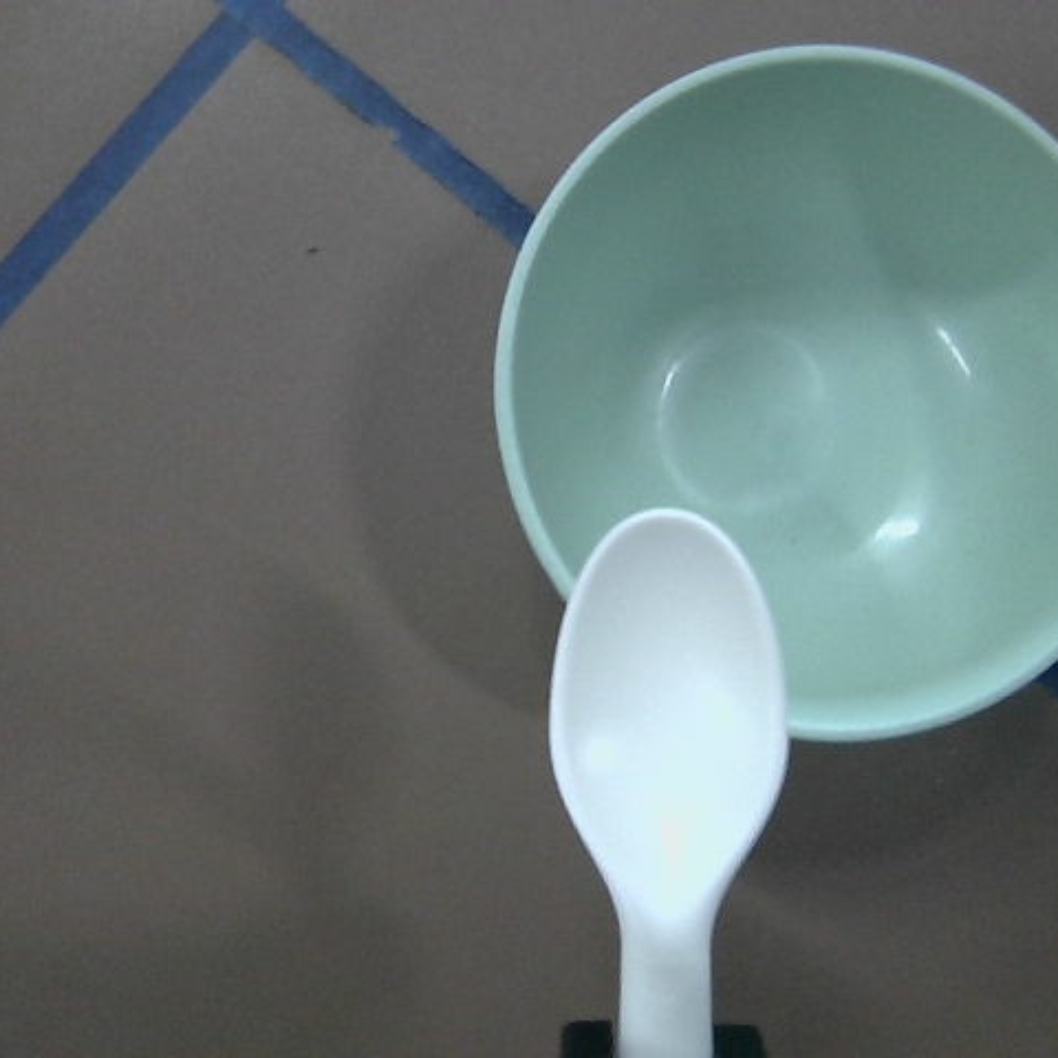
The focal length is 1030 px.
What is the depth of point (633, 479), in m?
0.232
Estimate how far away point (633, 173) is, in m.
0.207
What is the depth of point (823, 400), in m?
0.244
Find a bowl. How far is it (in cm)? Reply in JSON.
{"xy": [827, 309], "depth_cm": 24.2}
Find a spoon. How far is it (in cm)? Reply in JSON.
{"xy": [666, 673], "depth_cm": 15.6}
